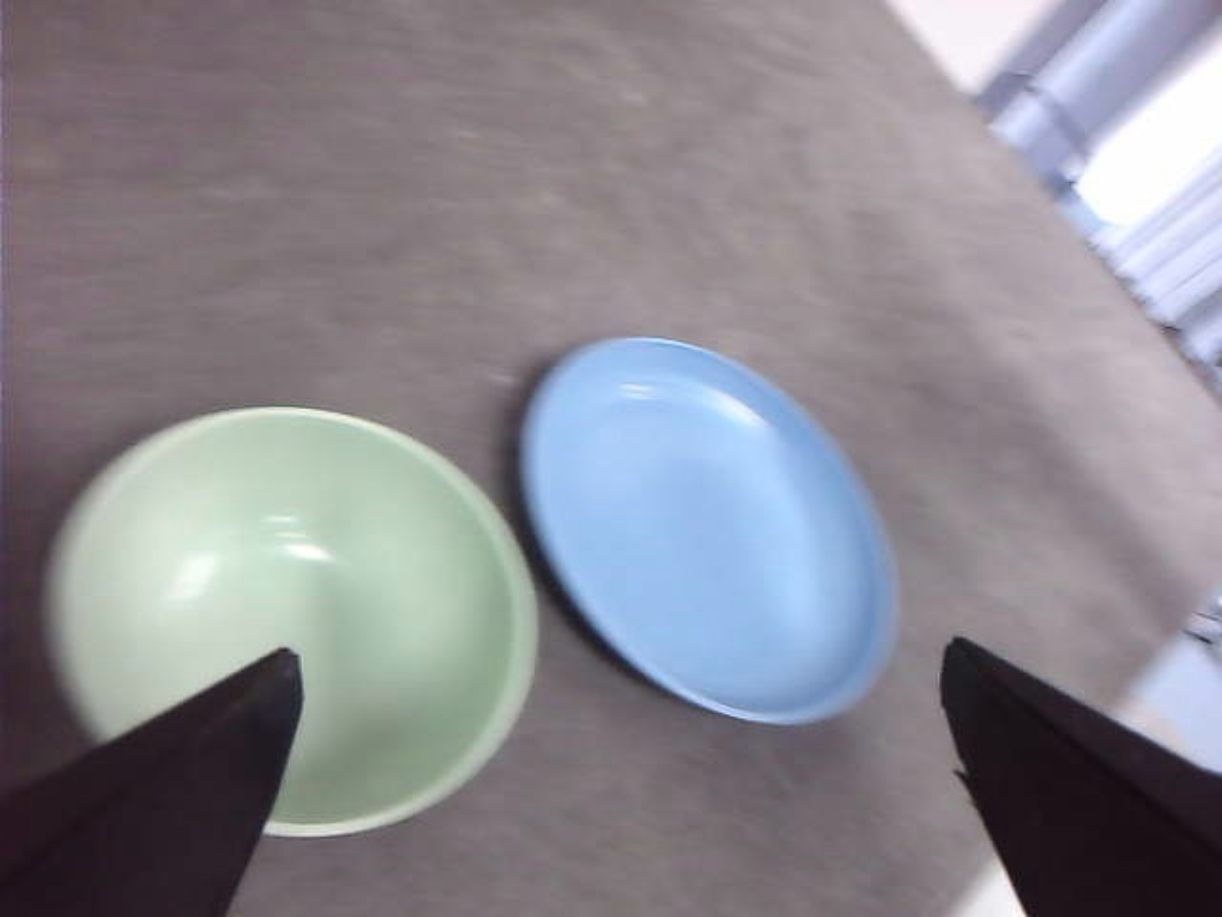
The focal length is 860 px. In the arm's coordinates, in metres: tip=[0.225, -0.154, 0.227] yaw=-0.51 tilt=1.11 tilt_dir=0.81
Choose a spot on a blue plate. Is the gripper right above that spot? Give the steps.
Blue plate: at (707, 524)
Where the gripper would land: below the picture
Error right in the picture ≈ 0.140 m
Error up in the picture ≈ 0.194 m
Picture right, in the arm's axes = (cos(yaw), sin(yaw)) = (cos(-0.51), sin(-0.51)) = (0.873, -0.488)
Picture up, in the arm's axes = (-sin(yaw), cos(yaw)) = (0.488, 0.873)
Move = error right · picture right + error up · picture up = 0.140 · (0.873, -0.488) + 0.194 · (0.488, 0.873) = (0.217, 0.101) m
Goal = tip + move = (0.225, -0.154) + (0.217, 0.101) = (0.442, -0.053) m
Length of the move = √(0.217² + 0.101²) = 0.239 m
Lined up (within 0.02 m)? 0.239 ≥ 0.02, so no
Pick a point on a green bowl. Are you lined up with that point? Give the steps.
Green bowl: at (256, 530)
Where the gripper would land: below the picture
Error right in the picture ≈ -0.057 m
Error up in the picture ≈ 0.124 m
Picture right, in the arm's axes = (cos(yaw), sin(yaw)) = (cos(-0.51), sin(-0.51)) = (0.873, -0.488)
Picture up, in the arm's axes = (-sin(yaw), cos(yaw)) = (0.488, 0.873)
Move = error right · picture right + error up · picture up = -0.057 · (0.873, -0.488) + 0.124 · (0.488, 0.873) = (0.011, 0.136) m
Goal = tip + move = (0.225, -0.154) + (0.011, 0.136) = (0.236, -0.018) m
Length of the move = √(0.011² + 0.136²) = 0.136 m
Lined up (within 0.02 m)? 0.136 ≥ 0.02, so no
